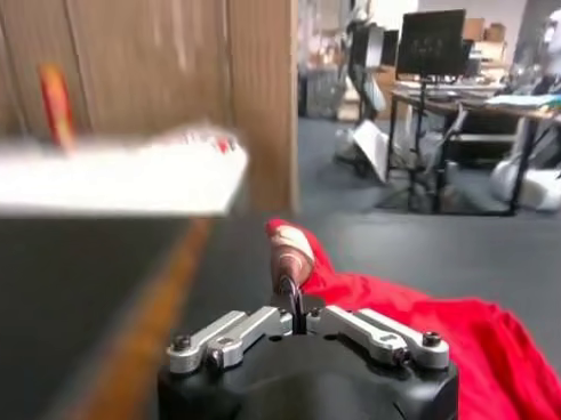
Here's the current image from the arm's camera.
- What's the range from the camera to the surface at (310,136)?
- 491.2 centimetres
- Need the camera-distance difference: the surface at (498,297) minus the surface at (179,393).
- 25.9 centimetres
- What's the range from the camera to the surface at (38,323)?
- 35.7 centimetres
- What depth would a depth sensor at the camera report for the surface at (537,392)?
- 26.0 centimetres
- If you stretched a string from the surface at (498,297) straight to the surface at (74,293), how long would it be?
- 45.9 centimetres
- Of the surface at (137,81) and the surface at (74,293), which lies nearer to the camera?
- the surface at (74,293)
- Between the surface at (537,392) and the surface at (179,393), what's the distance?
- 25.4 centimetres
